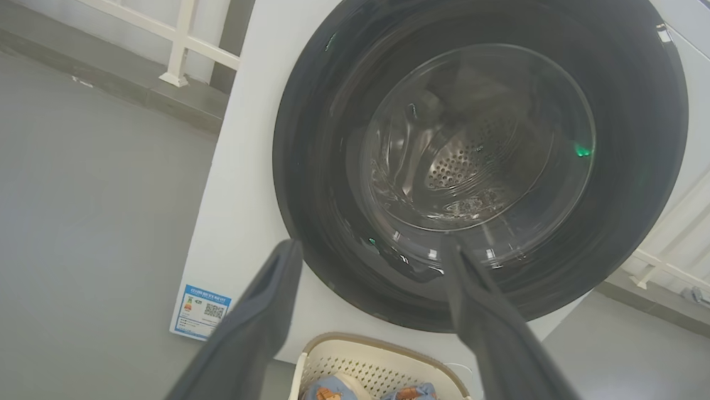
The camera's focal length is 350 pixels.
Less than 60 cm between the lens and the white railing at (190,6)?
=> no
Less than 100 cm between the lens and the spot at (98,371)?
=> yes
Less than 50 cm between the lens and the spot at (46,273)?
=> no
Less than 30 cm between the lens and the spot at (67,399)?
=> no
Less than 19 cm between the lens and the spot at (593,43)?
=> no
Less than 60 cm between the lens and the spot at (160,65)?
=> no
